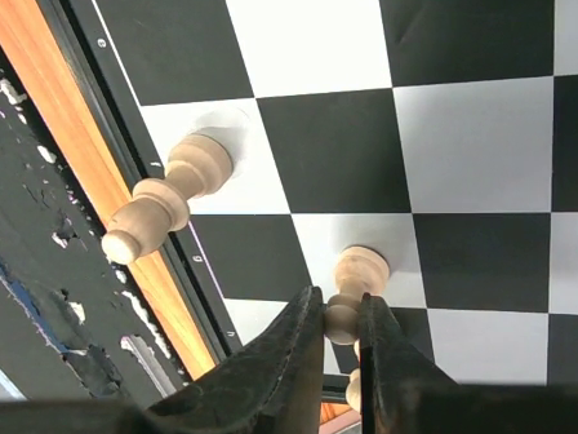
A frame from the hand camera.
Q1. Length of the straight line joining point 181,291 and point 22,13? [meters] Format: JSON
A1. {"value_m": 0.098}

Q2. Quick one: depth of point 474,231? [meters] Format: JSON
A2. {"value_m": 0.142}

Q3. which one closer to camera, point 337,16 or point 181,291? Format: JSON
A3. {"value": "point 337,16"}

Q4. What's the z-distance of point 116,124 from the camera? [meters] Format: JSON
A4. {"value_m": 0.162}

